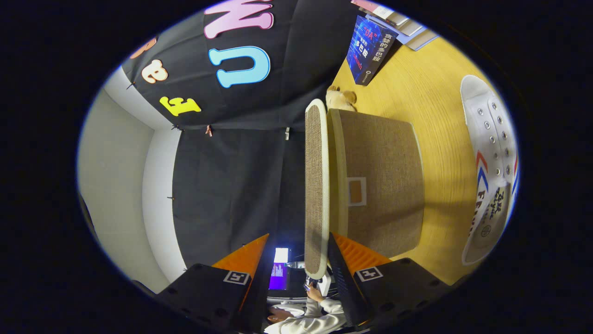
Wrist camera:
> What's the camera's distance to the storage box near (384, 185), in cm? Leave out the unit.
18.9
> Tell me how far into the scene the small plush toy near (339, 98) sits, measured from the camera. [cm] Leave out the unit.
47.8
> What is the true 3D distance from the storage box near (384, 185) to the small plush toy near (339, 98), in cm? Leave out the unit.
44.1
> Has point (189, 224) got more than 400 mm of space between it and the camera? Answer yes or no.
Yes
